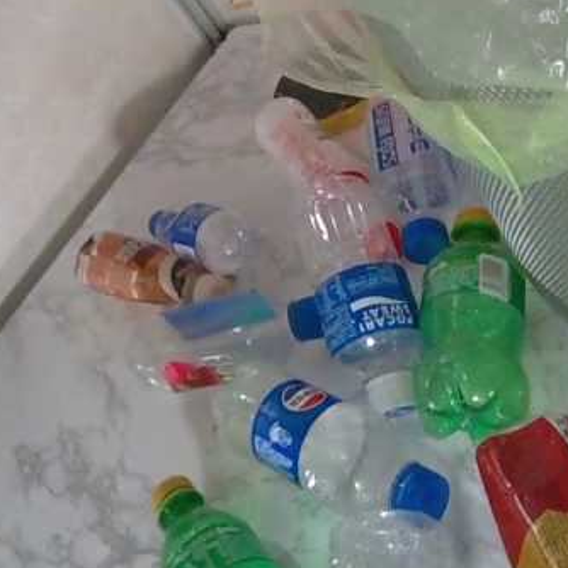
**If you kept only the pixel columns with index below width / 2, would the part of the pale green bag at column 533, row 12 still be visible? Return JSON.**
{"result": "no"}

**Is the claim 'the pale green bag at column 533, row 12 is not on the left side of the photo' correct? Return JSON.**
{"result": "yes"}

